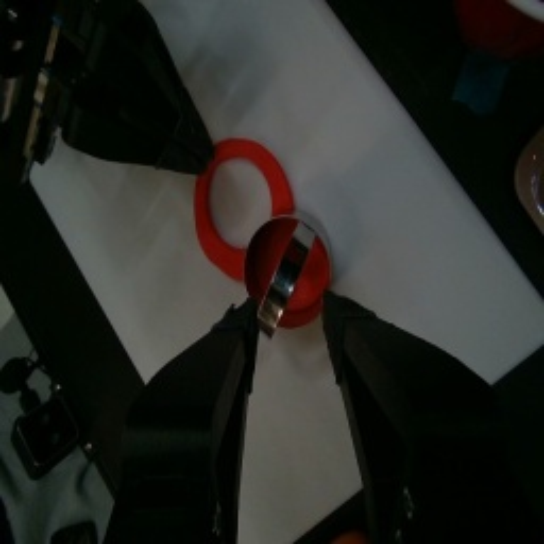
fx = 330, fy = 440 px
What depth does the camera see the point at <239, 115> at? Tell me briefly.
The camera is 25.0 centimetres from the point at <239, 115>.
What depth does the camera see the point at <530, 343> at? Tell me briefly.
The camera is 20.5 centimetres from the point at <530, 343>.
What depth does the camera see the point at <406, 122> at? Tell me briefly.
The camera is 21.4 centimetres from the point at <406, 122>.
